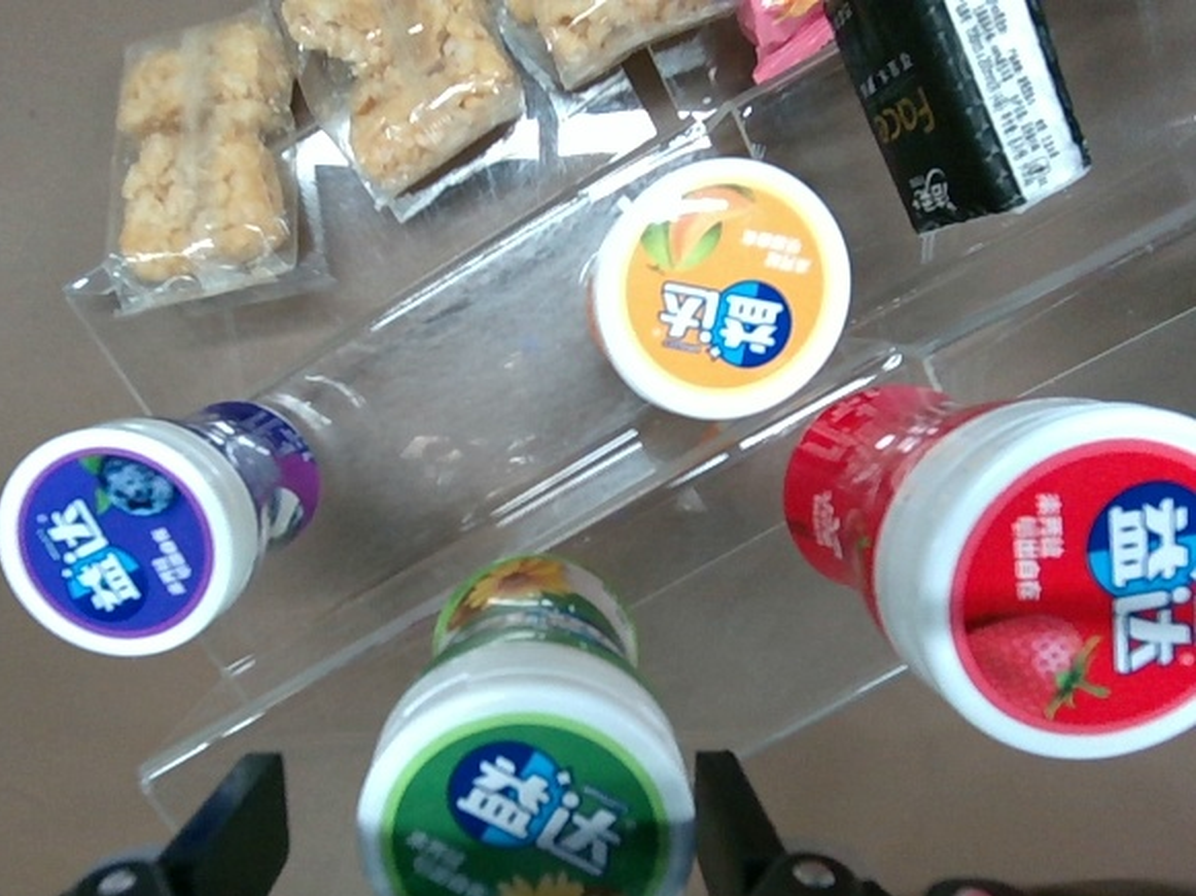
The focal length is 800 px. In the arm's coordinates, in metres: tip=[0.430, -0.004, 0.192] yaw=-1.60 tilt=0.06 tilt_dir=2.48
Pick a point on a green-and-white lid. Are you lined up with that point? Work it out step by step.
Green-and-white lid: at (525, 829)
Where the gripper would land: (496, 768)
Gap right in the image: about 0.008 m
Gap up in the image: about 0.007 m (measured parallel to the ground, though from here the point appears below the landing spot)
Image right, in the arm's axes = (cos(yaw), sin(yaw)) = (cos(-1.60), sin(-1.60)) = (-0.029, -1.000)
Image up, in the arm's axes = (-sin(yaw), cos(yaw)) = (1.000, -0.029)
Move = gap right * image right + gap up * image up = 0.008 * (-0.029, -1.000) + 0.007 * (1.000, -0.029) = (0.007, -0.008) m
New position = tip + move = (0.430, -0.004) + (0.007, -0.008) = (0.437, -0.012) m
Distance to move = sqrt(0.007^2 + (-0.008)^2) = 0.011 m
Lined up (within 0.02 m)? 0.011 < 0.02, so yes
